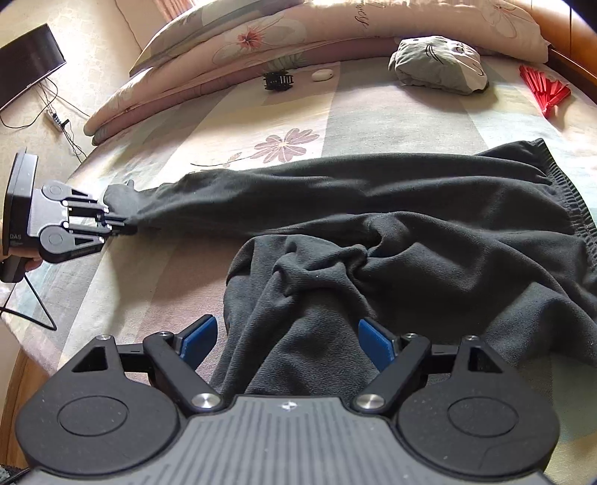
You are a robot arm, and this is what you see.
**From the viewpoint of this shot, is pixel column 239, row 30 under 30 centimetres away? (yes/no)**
No.

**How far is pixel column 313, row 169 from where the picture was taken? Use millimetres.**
296

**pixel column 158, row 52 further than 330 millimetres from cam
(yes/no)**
Yes.

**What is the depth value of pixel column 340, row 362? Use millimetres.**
162

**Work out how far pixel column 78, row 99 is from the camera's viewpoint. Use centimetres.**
136.1

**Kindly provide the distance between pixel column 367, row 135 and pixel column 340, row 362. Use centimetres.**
33.1

